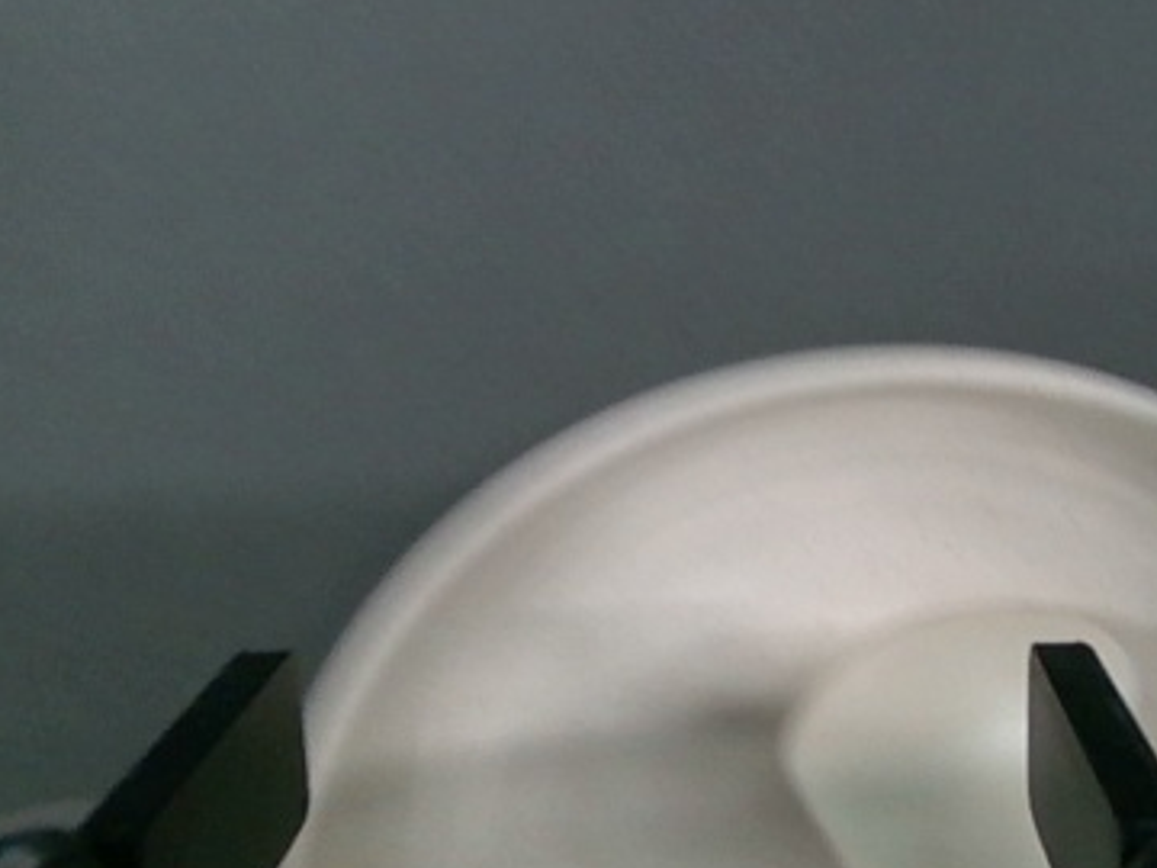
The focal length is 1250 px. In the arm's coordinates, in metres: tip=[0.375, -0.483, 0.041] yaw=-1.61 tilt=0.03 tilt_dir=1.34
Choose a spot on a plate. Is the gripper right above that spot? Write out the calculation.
Plate: at (641, 599)
Going straight down, the gripper lands at: (693, 614)
Error right in the image ≈ -0.009 m
Error up in the image ≈ 0.004 m
Image right, in the arm's axes = (cos(yaw), sin(yaw)) = (cos(-1.61), sin(-1.61)) = (-0.039, -0.999)
Image up, in the arm's axes = (-sin(yaw), cos(yaw)) = (0.999, -0.039)
Move = error right × image right + error up × image up = -0.009 × (-0.039, -0.999) + 0.004 × (0.999, -0.039) = (0.004, 0.009) m
Goal = tip + move = (0.375, -0.483) + (0.004, 0.009) = (0.379, -0.474) m
Distance to move = √(0.004² + 0.009²) = 0.010 m
Lined up (within 0.02 m)? 0.010 < 0.02, so yes
